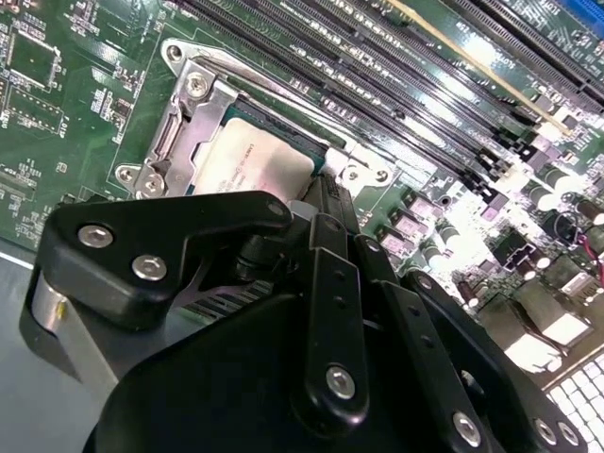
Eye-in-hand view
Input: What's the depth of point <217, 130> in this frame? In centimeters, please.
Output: approximately 14 centimeters
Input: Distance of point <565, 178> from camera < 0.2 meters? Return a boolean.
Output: true
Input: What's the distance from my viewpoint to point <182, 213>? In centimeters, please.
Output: approximately 9 centimeters
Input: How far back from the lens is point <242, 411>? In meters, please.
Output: approximately 0.06 meters
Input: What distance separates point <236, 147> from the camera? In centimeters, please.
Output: approximately 15 centimeters
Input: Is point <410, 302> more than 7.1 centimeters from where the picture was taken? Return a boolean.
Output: true
